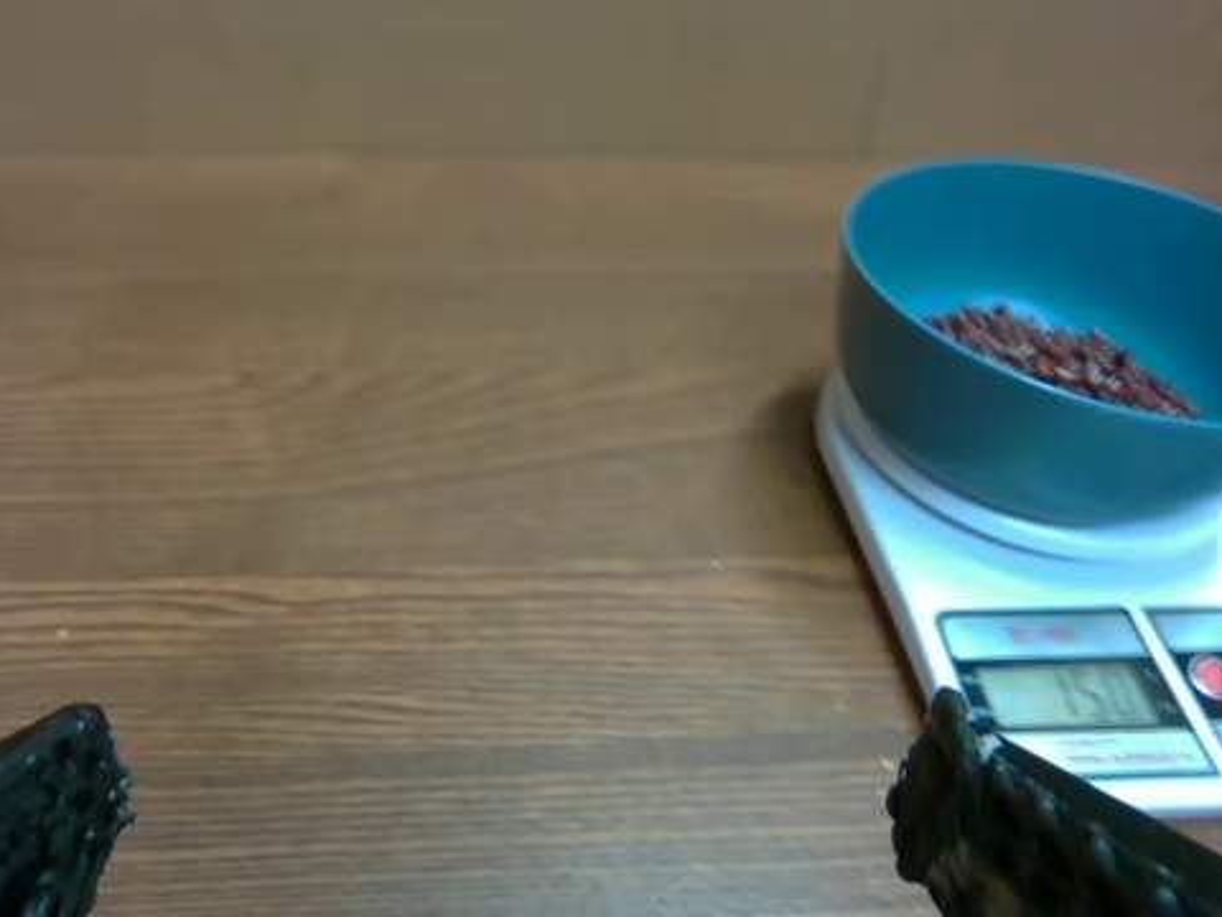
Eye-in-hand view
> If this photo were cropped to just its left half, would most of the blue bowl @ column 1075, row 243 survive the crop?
no
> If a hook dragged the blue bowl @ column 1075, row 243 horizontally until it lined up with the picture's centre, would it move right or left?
left
